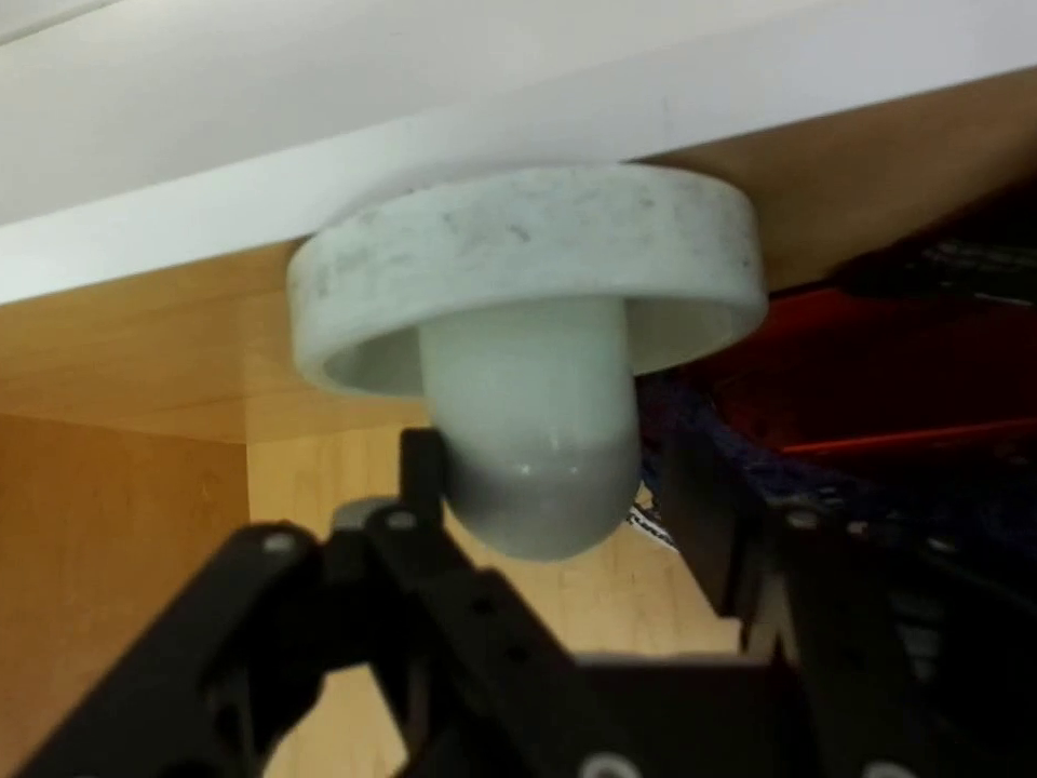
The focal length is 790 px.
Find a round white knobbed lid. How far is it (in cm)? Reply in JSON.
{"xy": [634, 233], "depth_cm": 13.1}
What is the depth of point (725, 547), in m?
0.14
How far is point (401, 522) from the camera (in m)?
0.12
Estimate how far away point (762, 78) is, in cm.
12.8
